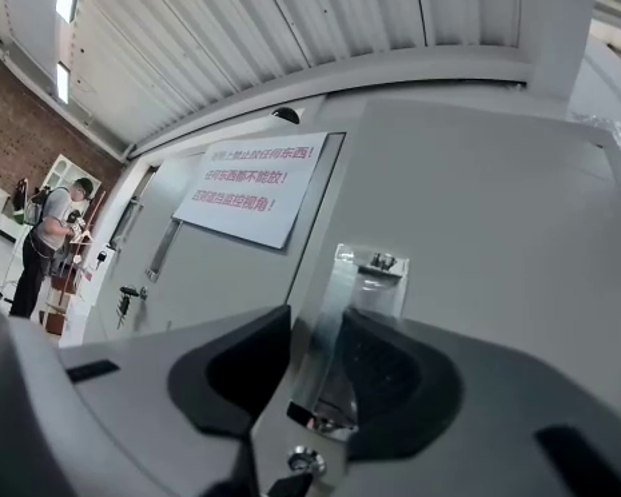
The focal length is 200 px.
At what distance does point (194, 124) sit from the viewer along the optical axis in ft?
5.443

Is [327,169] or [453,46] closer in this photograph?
[327,169]

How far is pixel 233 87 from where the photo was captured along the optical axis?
1293 millimetres

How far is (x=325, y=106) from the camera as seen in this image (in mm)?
993

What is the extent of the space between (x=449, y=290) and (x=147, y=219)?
1.700 feet

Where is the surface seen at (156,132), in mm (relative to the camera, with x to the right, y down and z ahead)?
(-2319, -1597, 2284)

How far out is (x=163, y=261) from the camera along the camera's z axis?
265 millimetres

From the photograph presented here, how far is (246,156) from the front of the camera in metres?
0.261

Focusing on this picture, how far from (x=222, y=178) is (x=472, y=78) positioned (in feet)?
3.889

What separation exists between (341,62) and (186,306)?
4.483 feet

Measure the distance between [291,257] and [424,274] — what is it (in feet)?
0.357

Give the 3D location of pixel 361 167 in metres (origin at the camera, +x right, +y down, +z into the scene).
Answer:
(0.048, -0.076, 0.177)

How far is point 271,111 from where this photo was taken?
119.0 cm

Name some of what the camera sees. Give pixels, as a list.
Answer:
- round lock (301, 460)
- key (281, 492)
- locker door (502, 219)

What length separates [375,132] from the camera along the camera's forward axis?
18.2 centimetres

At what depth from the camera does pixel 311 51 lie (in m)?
0.882

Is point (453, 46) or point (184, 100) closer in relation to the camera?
point (453, 46)

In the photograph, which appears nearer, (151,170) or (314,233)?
(314,233)
